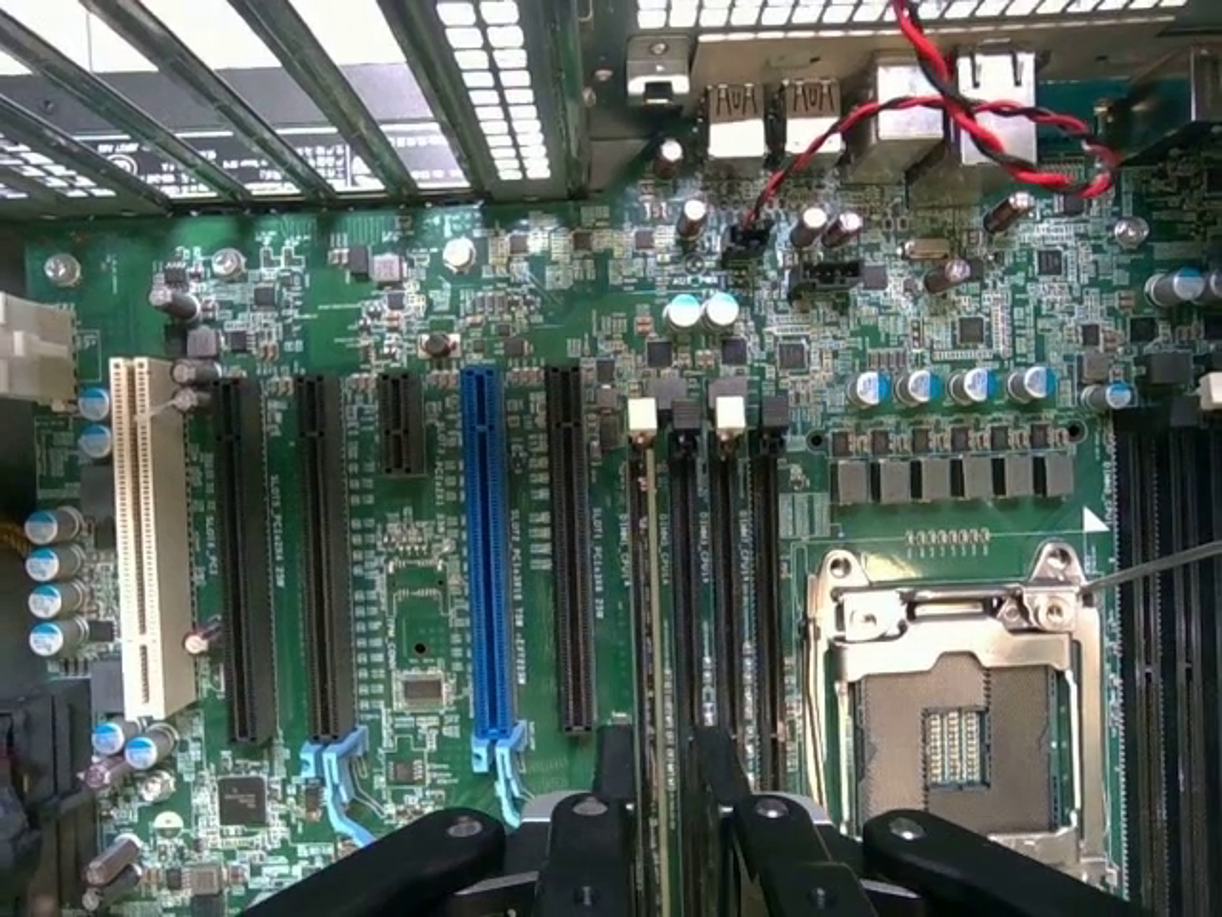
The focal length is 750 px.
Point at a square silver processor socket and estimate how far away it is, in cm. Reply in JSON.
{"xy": [955, 709], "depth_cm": 19.0}
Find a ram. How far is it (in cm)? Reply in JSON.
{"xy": [648, 575], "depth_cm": 19.0}
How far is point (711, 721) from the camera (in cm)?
19.0
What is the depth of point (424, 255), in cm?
19.1
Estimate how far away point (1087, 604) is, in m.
0.19
